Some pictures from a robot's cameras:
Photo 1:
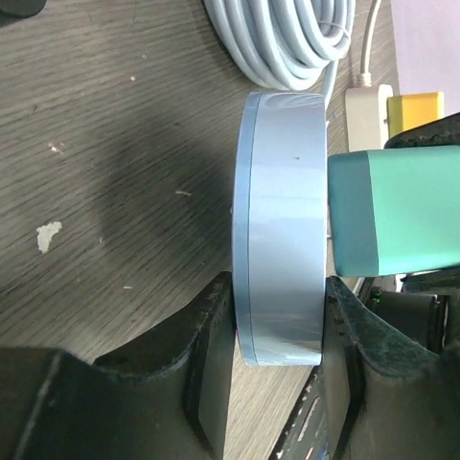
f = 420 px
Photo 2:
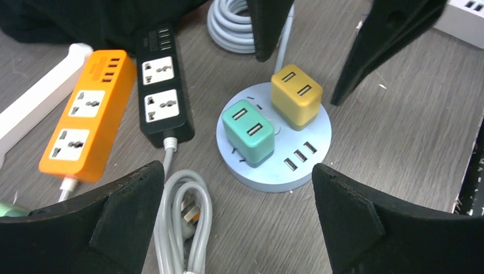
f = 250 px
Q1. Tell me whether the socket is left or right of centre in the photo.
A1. left

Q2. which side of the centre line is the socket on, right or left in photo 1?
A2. right

